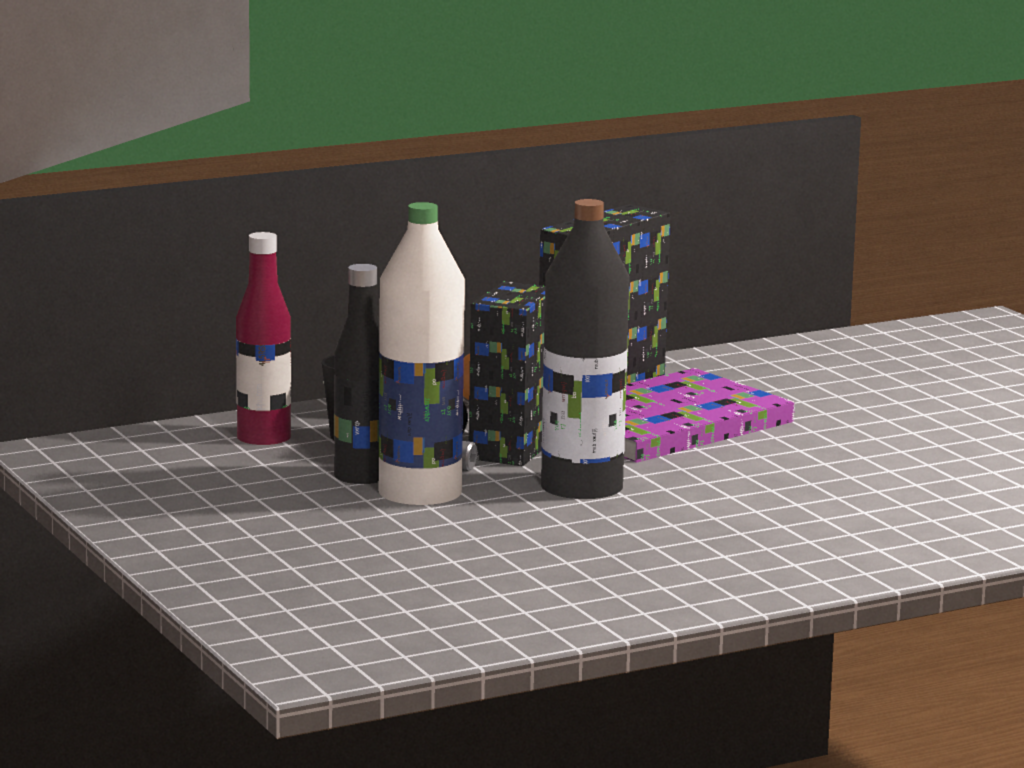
What's the z-distance of the book near (695, 413) from the camera? I need it in metres. Format: JSON
=> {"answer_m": 3.46}
I want to know how far the bottle near (585, 362) is from the camera. I need it in metres. Format: JSON
=> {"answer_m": 3.20}
How far from the camera would you say the box near (507, 373) is? I need it in metres. Format: JSON
=> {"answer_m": 3.32}
How far from the camera would you say pixel (672, 747) is? I need it in metres. Format: JSON
=> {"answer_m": 4.40}
For this image, determine the depth of pixel (263, 406). I need it in metres. Format: JSON
=> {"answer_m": 3.39}
Verify: pixel (259, 336) has smaller depth from the camera than pixel (225, 386). Format: JSON
=> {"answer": true}
Need depth of pixel (263, 424) from the camera. I need it in metres. Format: JSON
=> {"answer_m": 3.39}
